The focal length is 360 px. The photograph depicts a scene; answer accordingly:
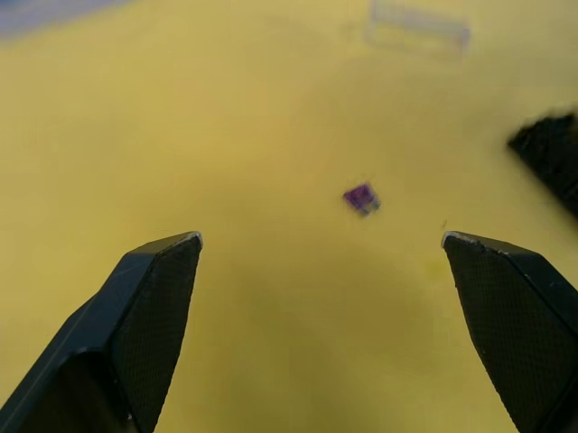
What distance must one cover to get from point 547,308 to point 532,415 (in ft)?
0.07

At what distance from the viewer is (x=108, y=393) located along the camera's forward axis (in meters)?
0.06

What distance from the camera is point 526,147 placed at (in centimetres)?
25.2

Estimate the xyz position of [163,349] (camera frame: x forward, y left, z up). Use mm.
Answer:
(74, 25, -28)

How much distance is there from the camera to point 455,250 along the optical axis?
96mm

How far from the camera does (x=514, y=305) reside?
71 mm

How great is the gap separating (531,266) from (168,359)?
0.256 feet

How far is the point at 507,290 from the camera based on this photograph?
0.07 metres

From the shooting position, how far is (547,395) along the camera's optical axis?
63 mm

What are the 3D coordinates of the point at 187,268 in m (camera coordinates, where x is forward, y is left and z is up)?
(0.091, 0.025, -0.014)

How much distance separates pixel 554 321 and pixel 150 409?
75mm

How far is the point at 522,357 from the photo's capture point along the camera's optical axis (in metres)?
0.07

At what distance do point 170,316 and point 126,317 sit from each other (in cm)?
1.9

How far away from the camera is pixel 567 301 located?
63 millimetres

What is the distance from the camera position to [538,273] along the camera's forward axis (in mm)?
69

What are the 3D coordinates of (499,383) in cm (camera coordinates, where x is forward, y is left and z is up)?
(7.6, -4.6, -3.7)
